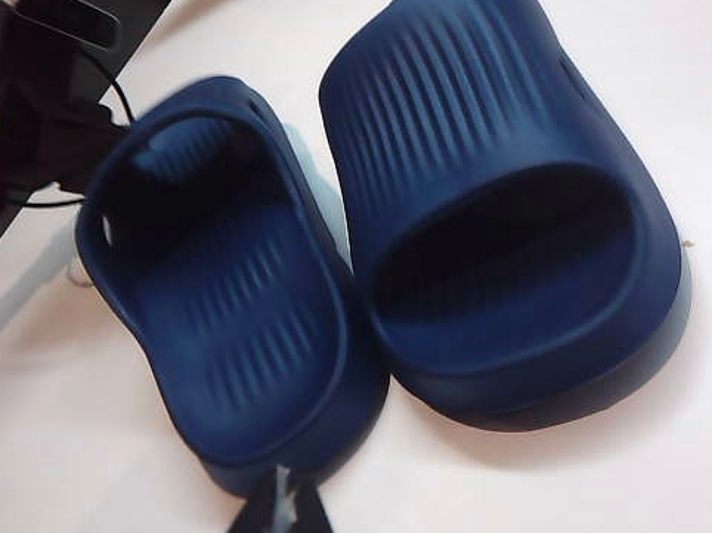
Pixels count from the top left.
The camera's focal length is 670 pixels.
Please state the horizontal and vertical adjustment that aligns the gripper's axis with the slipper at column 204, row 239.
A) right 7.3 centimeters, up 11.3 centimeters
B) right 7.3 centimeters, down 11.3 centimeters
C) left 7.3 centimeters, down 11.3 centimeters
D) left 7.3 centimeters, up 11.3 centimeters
C)
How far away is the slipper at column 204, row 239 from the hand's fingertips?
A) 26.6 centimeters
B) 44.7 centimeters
A)
